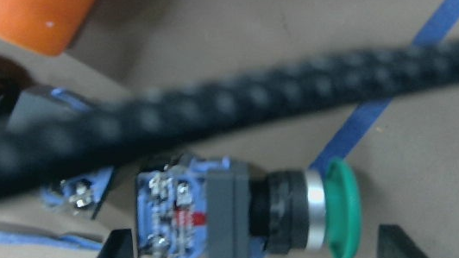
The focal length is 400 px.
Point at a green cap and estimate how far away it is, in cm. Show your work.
Pixel: (343, 216)
Edge pixels: (326, 212), (361, 211)
Apparent size = √((361 - 326)² + (212 - 211)²) = 35 px
Actual size ≈ 1.2 cm
Distance from the camera = focal length · actual size / apparent size = 400 · 1.2 / 35 = 13.7 cm
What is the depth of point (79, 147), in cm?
14.2
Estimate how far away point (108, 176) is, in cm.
14.7
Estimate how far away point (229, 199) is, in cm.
14.3
